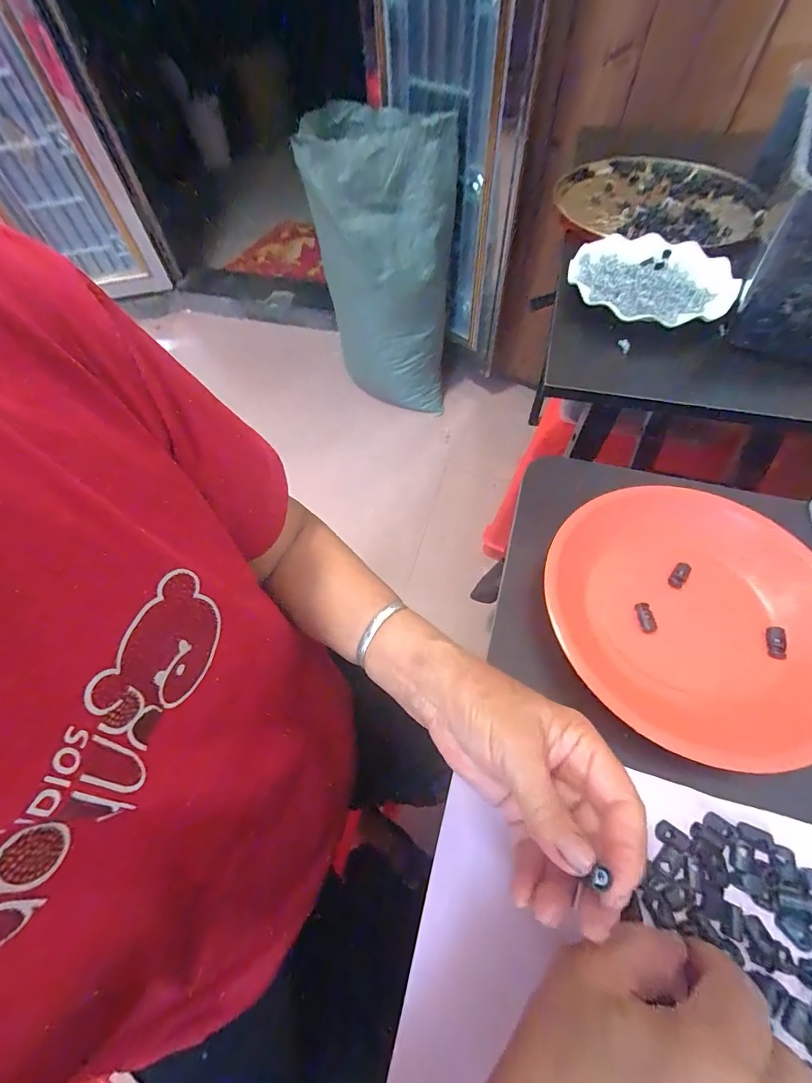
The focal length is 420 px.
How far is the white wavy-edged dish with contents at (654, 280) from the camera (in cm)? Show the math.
Opposite edges: (568, 266), (741, 289)
Physical size: about 20.7 cm
Size in pixels = sqrt((741 - 568)^2 + (289 - 266)^2) = 175 px
Depth = focal length * physical size / size in pixels = 420 * 20.7 / 175 = 49.7 cm
